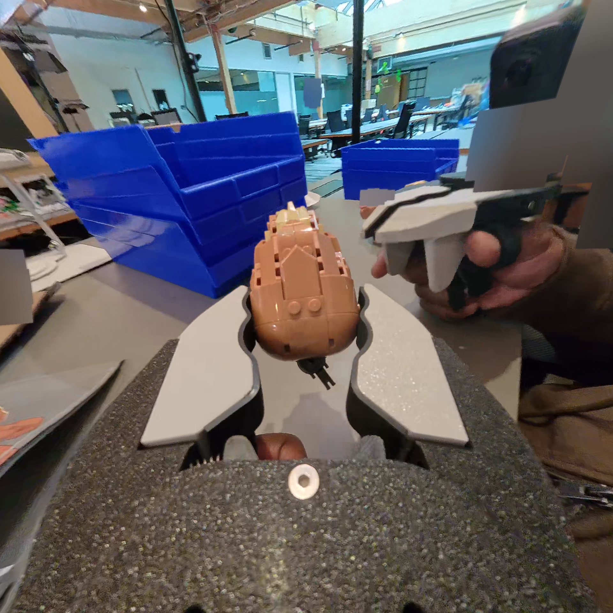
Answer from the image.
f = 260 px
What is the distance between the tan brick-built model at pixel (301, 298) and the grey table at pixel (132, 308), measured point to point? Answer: Just about 30.7 cm.
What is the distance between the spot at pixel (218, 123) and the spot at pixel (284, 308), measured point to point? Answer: Just about 44.6 cm.
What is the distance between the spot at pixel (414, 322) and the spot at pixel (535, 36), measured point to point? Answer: Just about 19.2 cm.
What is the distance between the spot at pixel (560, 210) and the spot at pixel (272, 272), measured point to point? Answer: Just about 109.7 cm.
